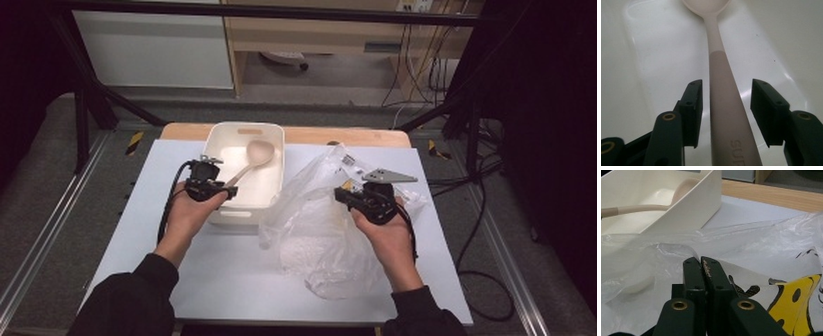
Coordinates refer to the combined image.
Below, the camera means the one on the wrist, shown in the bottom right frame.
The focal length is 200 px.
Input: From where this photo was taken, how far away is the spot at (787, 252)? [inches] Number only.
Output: 11.7
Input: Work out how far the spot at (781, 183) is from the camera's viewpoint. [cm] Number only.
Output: 157.7
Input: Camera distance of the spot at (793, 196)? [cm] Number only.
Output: 42.6
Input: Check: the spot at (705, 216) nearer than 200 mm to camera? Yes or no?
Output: No.
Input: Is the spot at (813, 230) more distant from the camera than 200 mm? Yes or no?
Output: Yes.
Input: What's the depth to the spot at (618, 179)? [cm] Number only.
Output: 37.5
